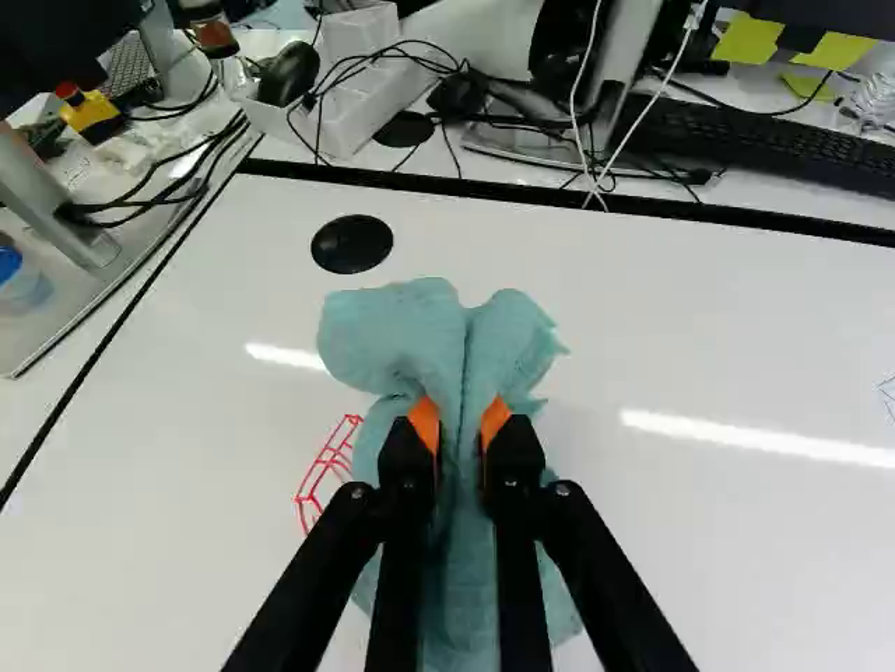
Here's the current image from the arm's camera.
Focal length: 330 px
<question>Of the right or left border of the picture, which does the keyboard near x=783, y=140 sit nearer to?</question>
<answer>right</answer>
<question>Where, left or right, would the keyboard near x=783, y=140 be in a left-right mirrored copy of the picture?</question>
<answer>left</answer>
